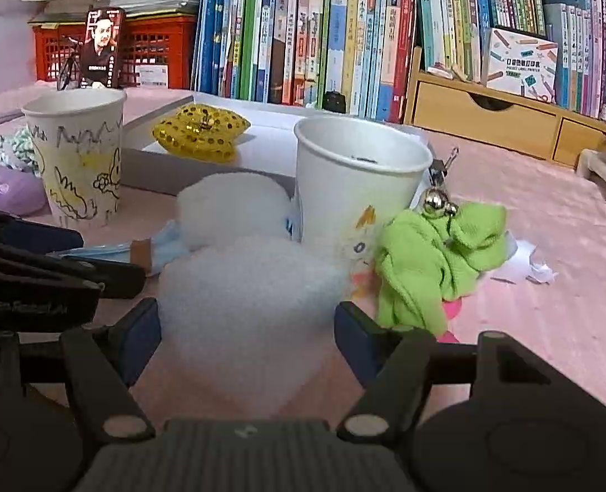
Which is nearer in depth, the spot at (341, 124) or the spot at (117, 16)?
spot at (341, 124)
Work out which of the spot at (432, 83) and the spot at (385, 199) is closer to the camera.
spot at (385, 199)
depth of the spot at (304, 39)
Answer in mm. Leave out the unit.
612
What is the direct line distance between the spot at (117, 16) and the spot at (341, 124) (mm)? Leave out the unit.
543
Has the spot at (497, 229) got more than 300 millimeters of space between it and the camera?
no
Could you work out the distance between the spot at (432, 83) and the spot at (481, 268) (mm)? Leave out the unit.
471
The spot at (481, 268) is how far from the camera (mm)? Leave out the unit.
178
